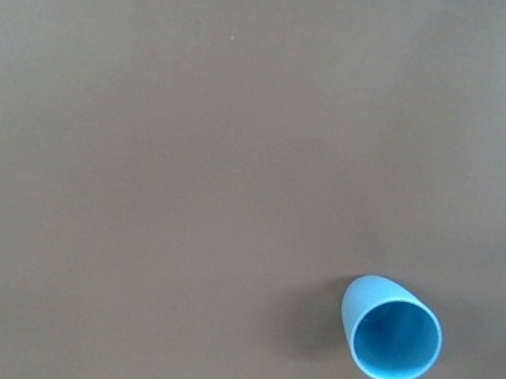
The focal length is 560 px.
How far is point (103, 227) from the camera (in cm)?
58.1
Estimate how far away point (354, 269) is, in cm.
58.1
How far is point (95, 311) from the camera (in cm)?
59.9
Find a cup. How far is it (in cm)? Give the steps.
Pixel: (394, 333)
Endpoints: (346, 290), (426, 370)
Apparent size = √((426 - 346)² + (370 - 290)²) = 113 px
Actual size ≈ 10.6 cm
Depth = focal length · actual size / apparent size = 560 · 10.6 / 113 = 52.5 cm
